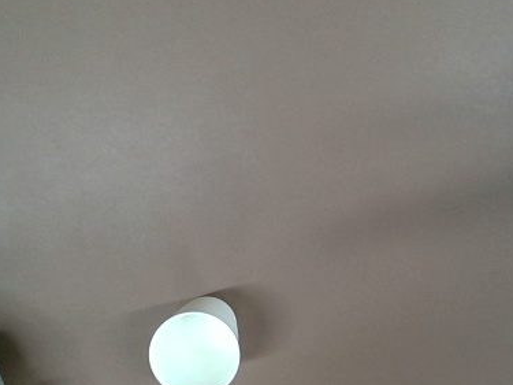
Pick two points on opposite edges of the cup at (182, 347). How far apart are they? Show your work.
Physical size ~ 7.5 cm
Opposite edges: (149, 347), (238, 347)
Apparent size = 238 - 149 = 89 px
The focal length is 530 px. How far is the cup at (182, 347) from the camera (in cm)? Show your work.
Depth = focal length * physical size / apparent size = 530 * 7.5 / 89 = 44.7 cm
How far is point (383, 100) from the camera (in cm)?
49.3
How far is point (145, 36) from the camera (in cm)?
48.3
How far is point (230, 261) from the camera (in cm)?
51.9
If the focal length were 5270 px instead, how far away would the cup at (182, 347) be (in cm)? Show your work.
Depth = focal length * physical size / apparent size = 5270 * 7.5 / 89 = 444.1 cm
